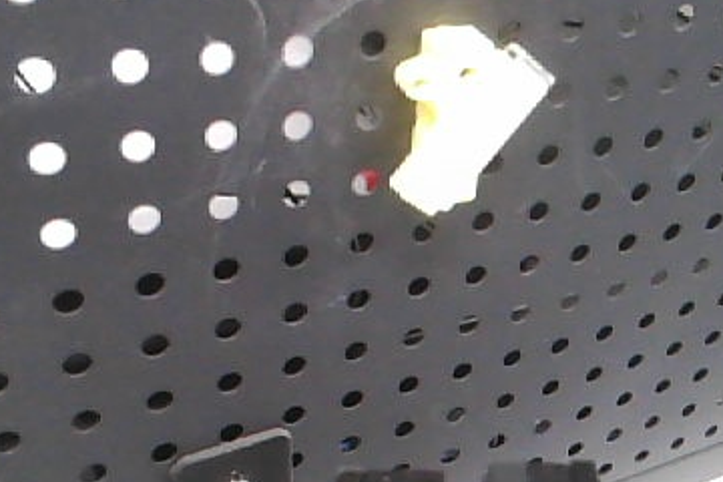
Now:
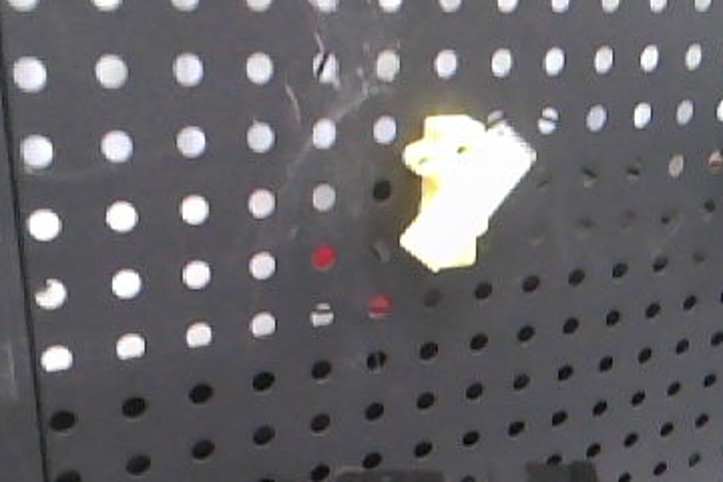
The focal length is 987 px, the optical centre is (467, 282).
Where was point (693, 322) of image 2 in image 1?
[716, 241]
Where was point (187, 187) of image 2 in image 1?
[128, 121]
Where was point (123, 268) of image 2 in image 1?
[53, 216]
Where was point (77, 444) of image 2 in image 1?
[12, 405]
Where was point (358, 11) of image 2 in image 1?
out of view
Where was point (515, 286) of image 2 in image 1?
[520, 214]
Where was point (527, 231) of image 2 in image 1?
[536, 153]
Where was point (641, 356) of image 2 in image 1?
[655, 279]
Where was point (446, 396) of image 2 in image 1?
[437, 332]
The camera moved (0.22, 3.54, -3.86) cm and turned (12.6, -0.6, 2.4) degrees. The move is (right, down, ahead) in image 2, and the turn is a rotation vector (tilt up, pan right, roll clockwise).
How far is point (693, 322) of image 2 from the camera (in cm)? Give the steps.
Same point in image 1: (716, 241)
Lens distortion: small
Corrected for the turn = (716, 241) rotated by (-12.6, 0.6, -2.4) degrees = (733, 449)
Parallax in y = 449 − 322 = 127 px
Pixels from centre = 449 − 282 = 167 px
Depth = (focal length × move down − pixels from centre × move ahead) ÷ parallax = (987 × 3.54 − 167 × (-3.86)) ÷ 127 = (3493.98 − (-644.62)) ÷ 127 = 4138.6 ÷ 127 = 32.6 cm
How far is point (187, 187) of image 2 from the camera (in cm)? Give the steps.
Same point in image 1: (128, 121)
Lens distortion: small
Corrected for the turn = (128, 121) rotated by (-12.6, 0.6, -2.4) degrees = (141, 354)
Parallax in y = 354 − 187 = 167 px
Pixels from centre = 354 − 282 = 72 px
Depth = (focal length × move down − pixels from centre × move ahead) ÷ parallax = (987 × 3.54 − 72 × (-3.86)) ÷ 167 = (3493.98 − (-277.92)) ÷ 167 = 3771.9 ÷ 167 = 22.6 cm
